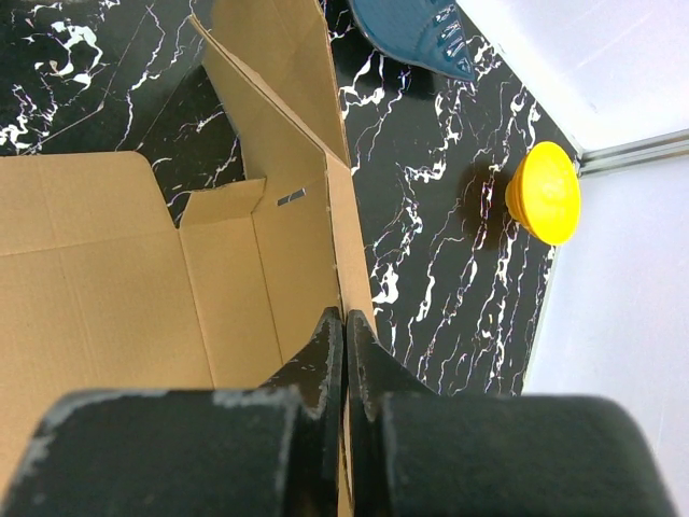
| foreground pick, the spot at <483, 295> vs the spot at <138, 185> | the spot at <138, 185> |
| closer one (the spot at <204, 428>, the spot at <350, 223>) | the spot at <204, 428> |
| the spot at <120, 85> camera range | 29.1 centimetres |
| depth at the spot at <402, 385> | 8.2 centimetres |
| the spot at <57, 144> z distance from camera | 27.0 centimetres |
| real distance the spot at <350, 223> to the spot at <138, 185> | 19.8 centimetres |
| the spot at <120, 85> ↔ the spot at <402, 385> distance | 30.7 centimetres |
| the spot at <204, 428> → the spot at <483, 295> length | 50.6 centimetres |
